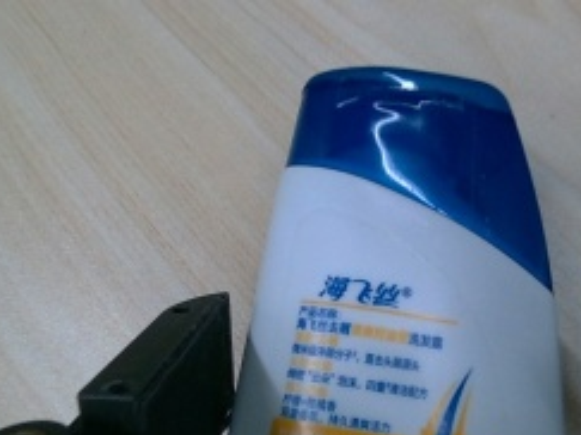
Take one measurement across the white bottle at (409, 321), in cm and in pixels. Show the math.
Physical size ≈ 4.6 cm
Opposite edges: (254, 321), (553, 321)
Apparent size = 553 − 254 = 299 px
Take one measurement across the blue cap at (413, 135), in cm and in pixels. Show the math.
Physical size ≈ 4.3 cm
Opposite edges: (307, 85), (535, 194)
Apparent size = √((535 − 307)² + (194 − 85)²) = 253 px
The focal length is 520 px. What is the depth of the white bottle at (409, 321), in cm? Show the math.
Depth = focal length × physical size / apparent size = 520 × 4.6 / 299 = 8.0 cm
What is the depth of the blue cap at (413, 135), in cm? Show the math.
Depth = focal length × physical size / apparent size = 520 × 4.3 / 253 = 8.8 cm
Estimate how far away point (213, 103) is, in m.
0.133
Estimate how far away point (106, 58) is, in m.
0.138
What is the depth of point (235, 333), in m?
0.119
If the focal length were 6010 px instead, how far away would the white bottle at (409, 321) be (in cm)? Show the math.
Depth = focal length × physical size / apparent size = 6010 × 4.6 / 299 = 92.5 cm
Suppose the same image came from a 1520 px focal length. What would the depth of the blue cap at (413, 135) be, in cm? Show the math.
Depth = focal length × physical size / apparent size = 1520 × 4.3 / 253 = 25.8 cm
